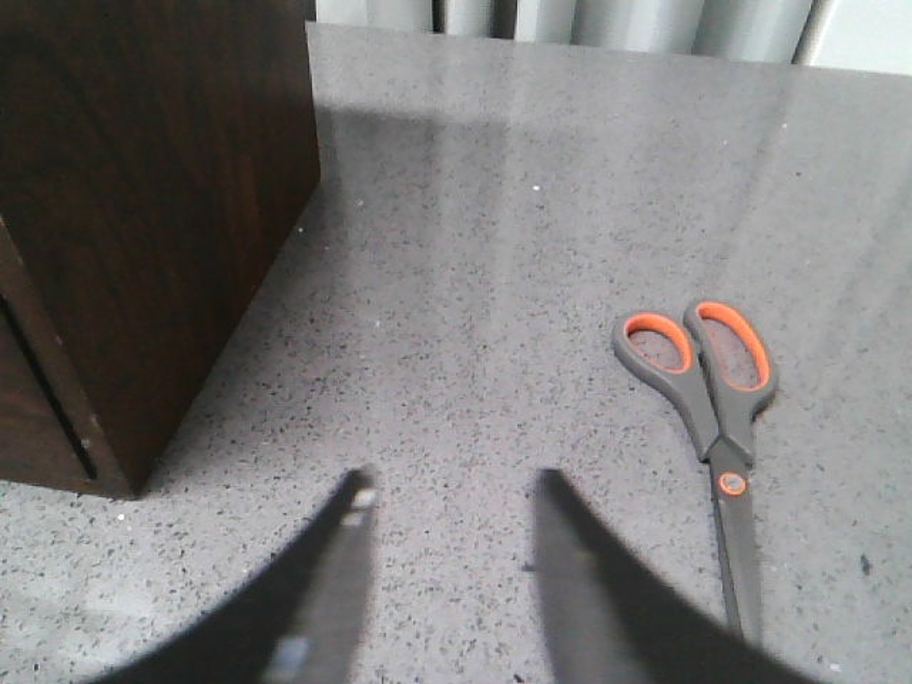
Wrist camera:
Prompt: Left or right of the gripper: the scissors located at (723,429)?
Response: Right

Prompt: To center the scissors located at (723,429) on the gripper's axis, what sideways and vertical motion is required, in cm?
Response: Right 12.2 centimeters, down 8.5 centimeters

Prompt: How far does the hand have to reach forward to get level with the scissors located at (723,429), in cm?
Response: 18.3 centimeters

